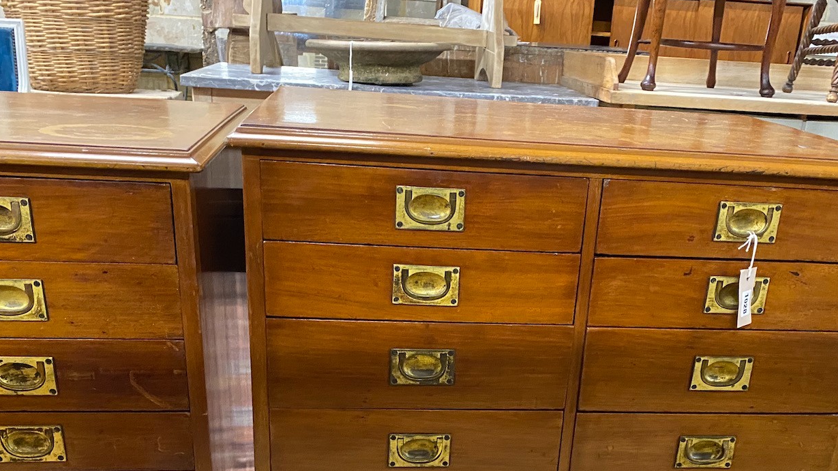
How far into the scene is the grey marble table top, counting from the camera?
2.59 metres.

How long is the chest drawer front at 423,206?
0.42 metres.

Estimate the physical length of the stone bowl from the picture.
0.31 metres.

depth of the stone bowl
2.43 metres.

